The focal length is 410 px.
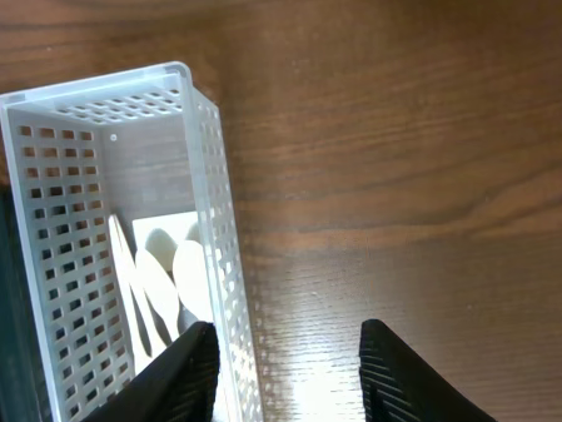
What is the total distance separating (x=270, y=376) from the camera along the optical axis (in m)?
0.333

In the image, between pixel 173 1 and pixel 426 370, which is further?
pixel 173 1

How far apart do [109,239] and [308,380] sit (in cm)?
19.7

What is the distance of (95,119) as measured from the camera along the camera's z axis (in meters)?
0.306

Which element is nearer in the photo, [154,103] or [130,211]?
[154,103]

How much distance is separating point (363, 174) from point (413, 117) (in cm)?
5.5

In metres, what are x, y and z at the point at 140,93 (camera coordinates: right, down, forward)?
(-0.089, -0.075, 0.256)

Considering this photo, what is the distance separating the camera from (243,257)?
0.325 m

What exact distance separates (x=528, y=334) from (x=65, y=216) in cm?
34.6

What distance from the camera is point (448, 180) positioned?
296mm

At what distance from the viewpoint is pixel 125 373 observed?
0.333m

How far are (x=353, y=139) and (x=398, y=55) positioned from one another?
6.8 centimetres

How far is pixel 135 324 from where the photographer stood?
32.9 cm

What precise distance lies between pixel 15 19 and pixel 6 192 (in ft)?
0.473

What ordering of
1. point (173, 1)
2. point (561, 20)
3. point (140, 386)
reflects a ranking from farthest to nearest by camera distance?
1. point (173, 1)
2. point (561, 20)
3. point (140, 386)

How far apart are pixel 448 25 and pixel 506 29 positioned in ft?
0.128

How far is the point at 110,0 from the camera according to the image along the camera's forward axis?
318 mm

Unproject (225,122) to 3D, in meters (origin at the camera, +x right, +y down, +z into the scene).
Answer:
(-0.043, -0.069, 0.315)

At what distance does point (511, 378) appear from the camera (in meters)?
0.304

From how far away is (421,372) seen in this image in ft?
0.222

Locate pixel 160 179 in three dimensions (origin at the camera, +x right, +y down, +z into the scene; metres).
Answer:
(-0.096, -0.025, 0.324)

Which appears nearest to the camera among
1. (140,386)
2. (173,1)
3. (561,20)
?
(140,386)
